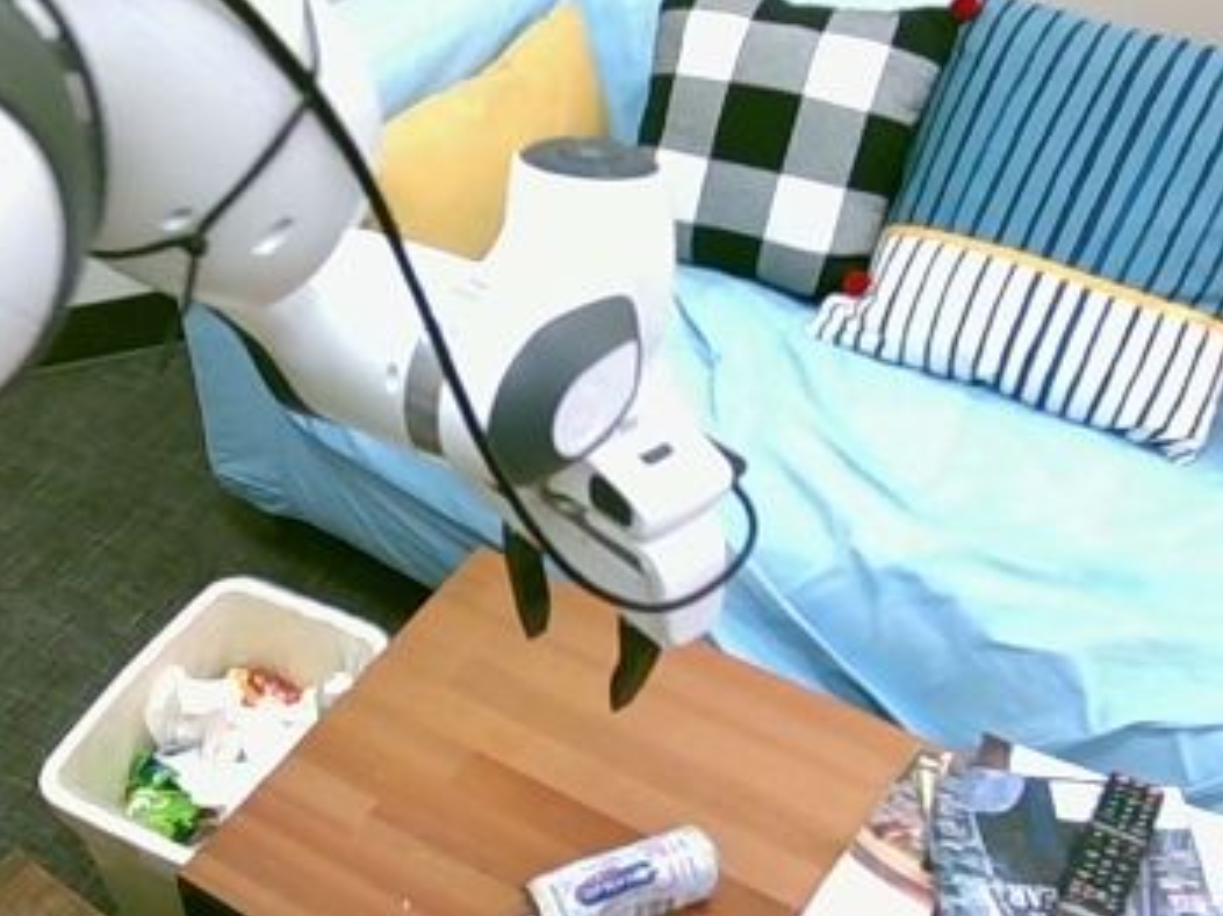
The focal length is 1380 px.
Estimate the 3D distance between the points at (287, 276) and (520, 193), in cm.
22.9
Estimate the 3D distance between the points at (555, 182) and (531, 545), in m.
0.29
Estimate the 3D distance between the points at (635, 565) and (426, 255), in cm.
21.3
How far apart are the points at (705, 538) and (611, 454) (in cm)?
7.0
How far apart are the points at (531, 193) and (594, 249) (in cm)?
3.8
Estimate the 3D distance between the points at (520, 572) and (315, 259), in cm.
46.8
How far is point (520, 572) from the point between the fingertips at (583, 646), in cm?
6.3
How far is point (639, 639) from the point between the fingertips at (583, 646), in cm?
7.7
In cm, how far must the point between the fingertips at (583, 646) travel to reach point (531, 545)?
7.8
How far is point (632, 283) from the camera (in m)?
0.67
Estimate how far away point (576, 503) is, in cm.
78.3
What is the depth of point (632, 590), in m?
0.78
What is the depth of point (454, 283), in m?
0.62
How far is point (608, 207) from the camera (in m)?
0.63
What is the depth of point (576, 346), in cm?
61.4
